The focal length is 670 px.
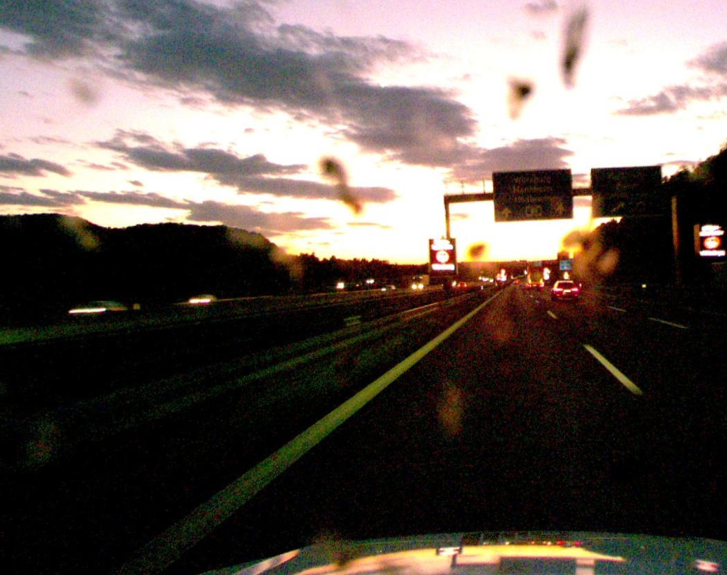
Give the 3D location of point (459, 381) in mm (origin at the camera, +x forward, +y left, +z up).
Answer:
(10235, -1451, -1420)

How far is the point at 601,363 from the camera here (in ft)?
38.2

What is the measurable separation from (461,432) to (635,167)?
41769 millimetres

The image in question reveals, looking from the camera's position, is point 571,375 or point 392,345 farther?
point 392,345

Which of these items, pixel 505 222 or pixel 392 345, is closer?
pixel 392 345

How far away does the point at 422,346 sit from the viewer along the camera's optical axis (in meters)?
16.2

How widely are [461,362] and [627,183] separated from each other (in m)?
35.8

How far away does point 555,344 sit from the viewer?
15.5 meters

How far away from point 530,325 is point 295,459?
17433 mm

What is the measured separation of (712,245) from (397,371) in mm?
34811

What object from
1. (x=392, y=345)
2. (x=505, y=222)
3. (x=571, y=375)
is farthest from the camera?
(x=505, y=222)

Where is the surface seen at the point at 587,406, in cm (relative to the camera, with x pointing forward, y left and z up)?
(781, -266, -143)

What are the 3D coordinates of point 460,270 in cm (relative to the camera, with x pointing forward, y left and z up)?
(4269, -611, 108)

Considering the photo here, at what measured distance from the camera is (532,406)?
316 inches

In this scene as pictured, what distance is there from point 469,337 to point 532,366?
6.59 metres

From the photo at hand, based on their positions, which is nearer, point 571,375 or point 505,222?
point 571,375

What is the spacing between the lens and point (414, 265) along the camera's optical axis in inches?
1706

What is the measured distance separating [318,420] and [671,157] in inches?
1653

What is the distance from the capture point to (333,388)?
10170 mm

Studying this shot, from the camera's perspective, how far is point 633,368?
10.8 metres

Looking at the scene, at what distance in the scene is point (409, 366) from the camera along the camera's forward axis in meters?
12.4

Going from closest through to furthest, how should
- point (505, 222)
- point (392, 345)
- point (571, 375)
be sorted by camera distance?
point (571, 375) → point (392, 345) → point (505, 222)

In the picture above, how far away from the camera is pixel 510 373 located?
10.8 meters
